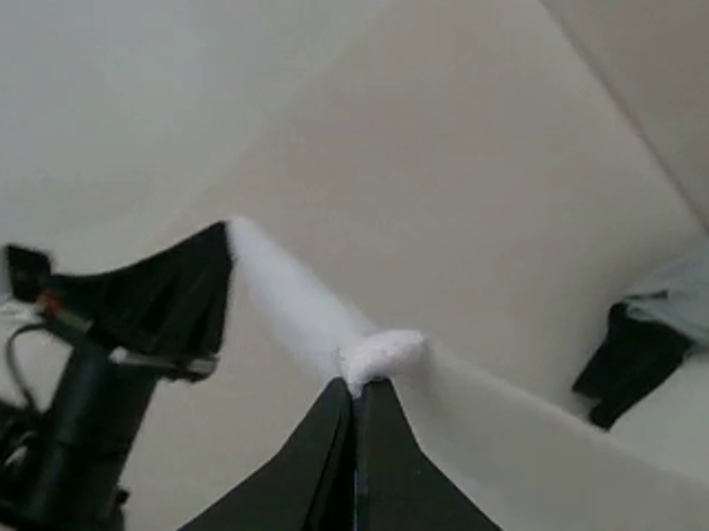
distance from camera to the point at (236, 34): 1024 mm
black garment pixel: (626, 369)
